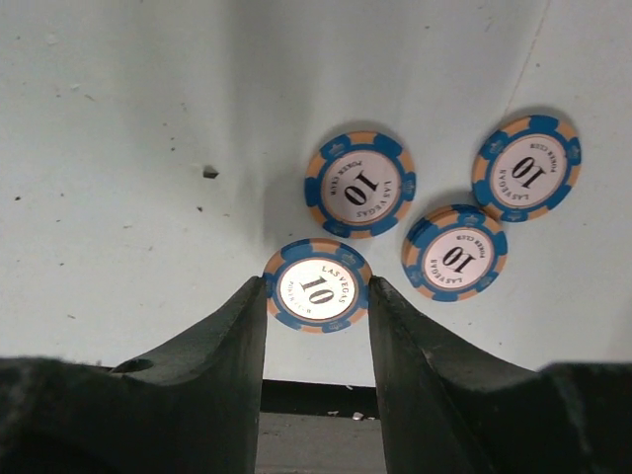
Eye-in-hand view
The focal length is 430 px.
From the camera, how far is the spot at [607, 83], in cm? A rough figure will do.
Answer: About 14 cm
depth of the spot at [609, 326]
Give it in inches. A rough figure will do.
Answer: About 8 in
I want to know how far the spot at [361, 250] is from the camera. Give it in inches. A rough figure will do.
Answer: About 6 in
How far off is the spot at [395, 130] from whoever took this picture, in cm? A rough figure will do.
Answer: About 14 cm
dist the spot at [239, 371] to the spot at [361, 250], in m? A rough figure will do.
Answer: About 0.09 m
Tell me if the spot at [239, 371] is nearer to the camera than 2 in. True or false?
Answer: False
